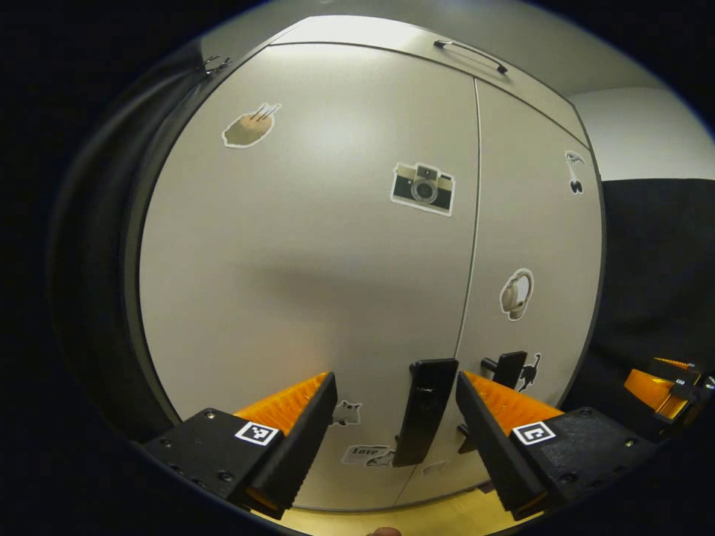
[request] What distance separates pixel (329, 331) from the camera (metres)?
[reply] Pixel (329, 331) sits about 0.154 m away.
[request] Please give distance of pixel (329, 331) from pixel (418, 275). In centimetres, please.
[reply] They're about 7.6 cm apart.
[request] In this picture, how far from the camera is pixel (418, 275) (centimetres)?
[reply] Estimated at 16.1 cm.
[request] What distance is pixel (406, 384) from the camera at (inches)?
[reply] I'd say 6.7 in.
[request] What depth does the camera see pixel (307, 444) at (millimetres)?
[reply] That's 77 mm.
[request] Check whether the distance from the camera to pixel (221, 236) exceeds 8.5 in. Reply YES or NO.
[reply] NO
